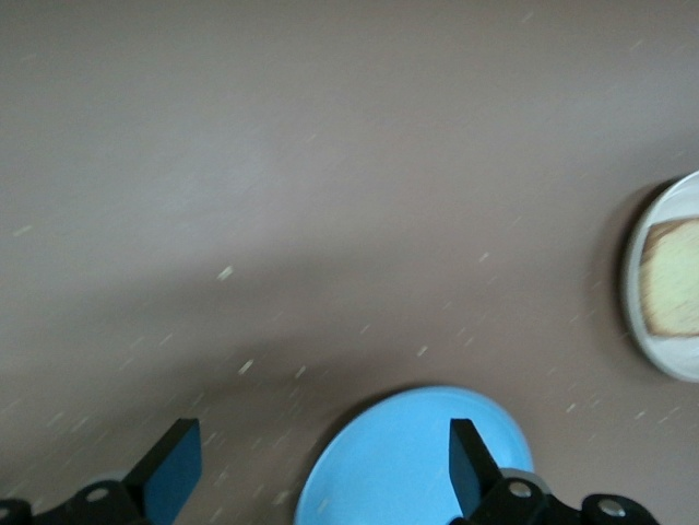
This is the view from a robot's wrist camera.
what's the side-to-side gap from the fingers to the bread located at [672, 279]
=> Maybe 31.0 cm to the right.
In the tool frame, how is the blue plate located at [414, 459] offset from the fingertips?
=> Go 6.0 cm to the right, 11.1 cm down and 17.1 cm forward.
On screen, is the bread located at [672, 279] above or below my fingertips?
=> The bread located at [672, 279] appears above the fingertips in the image.
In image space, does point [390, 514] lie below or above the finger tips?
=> In the picture, point [390, 514] is below the finger tips.
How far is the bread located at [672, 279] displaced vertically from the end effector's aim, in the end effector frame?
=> You need 3.0 cm up.
